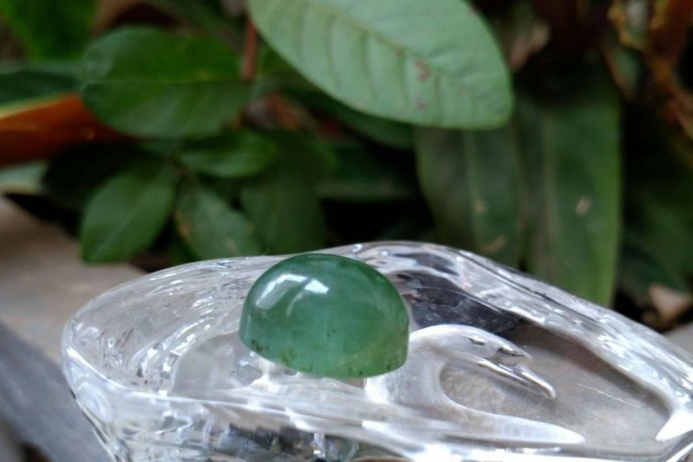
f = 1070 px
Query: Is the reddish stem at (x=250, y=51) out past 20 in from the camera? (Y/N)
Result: N
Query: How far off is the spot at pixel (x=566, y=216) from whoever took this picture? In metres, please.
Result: Looking through the camera, the spot at pixel (x=566, y=216) is about 0.348 m away.
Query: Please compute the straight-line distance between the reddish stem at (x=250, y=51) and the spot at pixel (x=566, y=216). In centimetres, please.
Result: Taking depth into account, the reddish stem at (x=250, y=51) and the spot at pixel (x=566, y=216) are 11.6 cm apart.
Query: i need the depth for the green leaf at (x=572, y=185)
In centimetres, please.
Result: From the lens, the green leaf at (x=572, y=185) is about 35.1 cm away.
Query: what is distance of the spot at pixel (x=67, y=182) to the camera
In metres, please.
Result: From the viewpoint of this photo, the spot at pixel (x=67, y=182) is 0.352 m away.
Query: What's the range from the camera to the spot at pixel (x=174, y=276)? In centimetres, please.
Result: Relative to the camera, the spot at pixel (x=174, y=276) sits at a depth of 25.3 cm.
